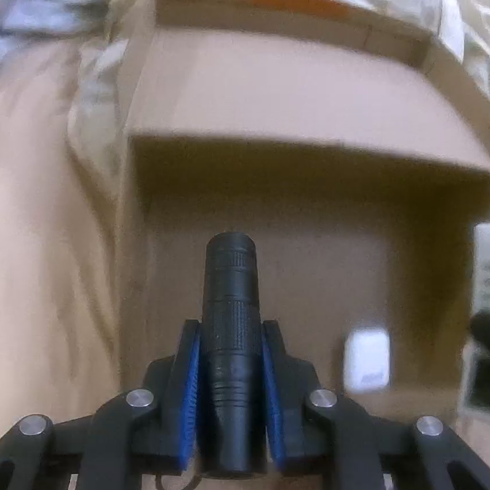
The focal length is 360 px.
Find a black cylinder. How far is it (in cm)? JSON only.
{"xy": [232, 428], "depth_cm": 8.6}
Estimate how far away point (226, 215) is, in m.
0.29
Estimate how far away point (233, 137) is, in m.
0.20
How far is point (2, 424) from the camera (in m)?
0.22
